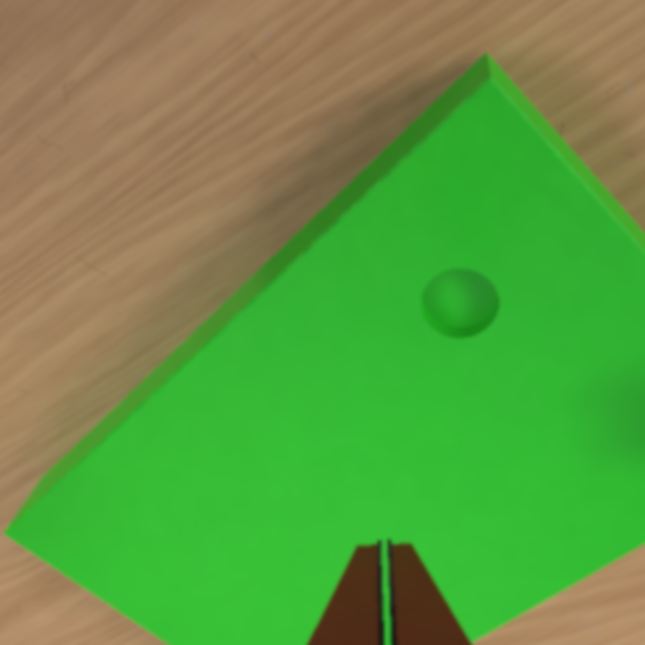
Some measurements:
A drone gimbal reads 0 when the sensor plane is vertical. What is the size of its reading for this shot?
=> 60°
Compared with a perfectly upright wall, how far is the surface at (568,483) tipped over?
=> 90°
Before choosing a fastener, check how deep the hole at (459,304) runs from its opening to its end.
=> 0.4 cm
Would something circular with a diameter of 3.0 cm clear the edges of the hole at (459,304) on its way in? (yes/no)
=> no
